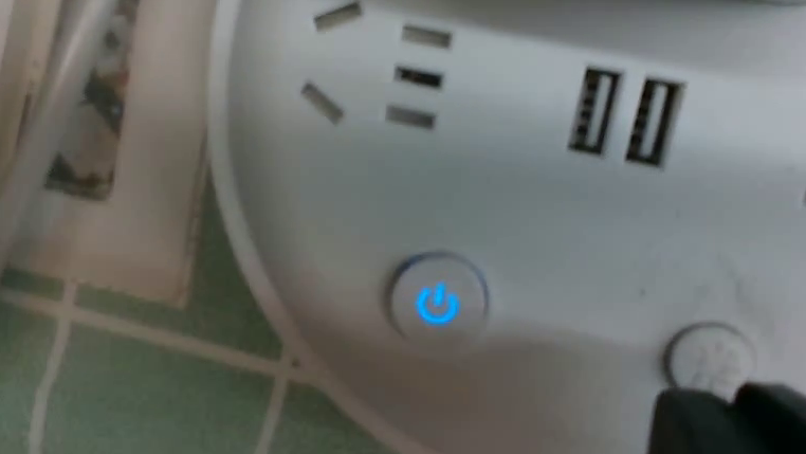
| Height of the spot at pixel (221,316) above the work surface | 0 millimeters |
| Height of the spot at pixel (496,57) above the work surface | 25 millimeters |
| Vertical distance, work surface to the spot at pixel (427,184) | 25 millimeters |
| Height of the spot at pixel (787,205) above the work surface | 25 millimeters |
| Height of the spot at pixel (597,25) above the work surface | 24 millimeters |
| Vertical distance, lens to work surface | 173 millimeters |
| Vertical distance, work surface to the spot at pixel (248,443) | 0 millimeters |
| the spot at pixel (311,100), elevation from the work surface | 25 millimeters |
